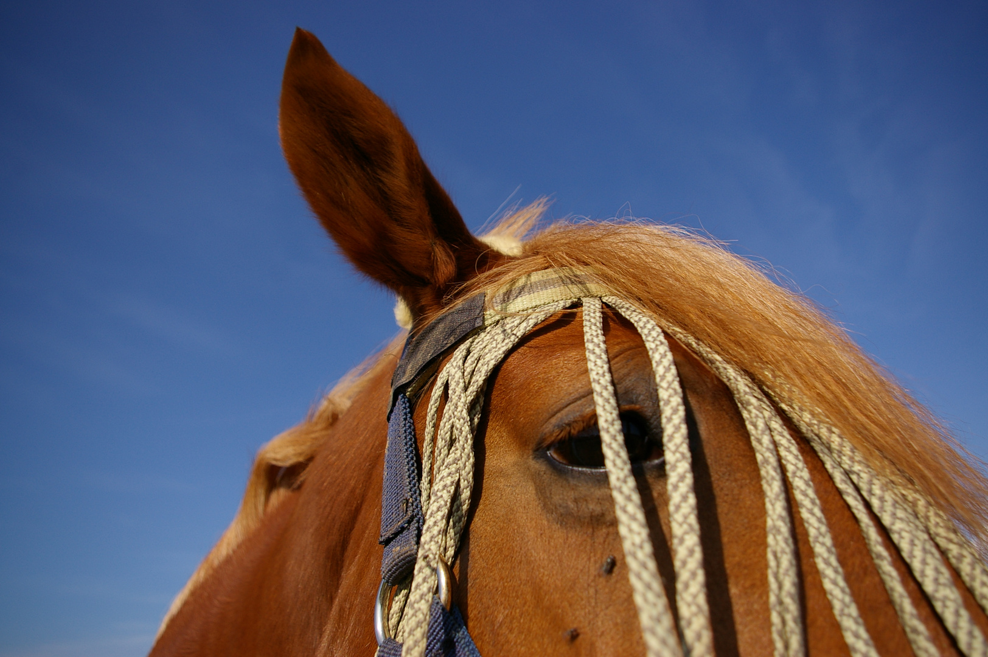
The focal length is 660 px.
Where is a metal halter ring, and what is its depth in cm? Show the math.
Location: (386, 600)
Edge pixels: (373, 622), (451, 574)
Apparent size = √((451 − 373)² + (622 − 574)²) = 92 px
Real size ≈ 3.8 cm
Depth = focal length × real size / apparent size = 660 × 3.8 / 92 = 27.3 cm
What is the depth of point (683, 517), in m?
0.222
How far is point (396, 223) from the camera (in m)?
0.352
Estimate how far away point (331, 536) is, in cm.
35.4
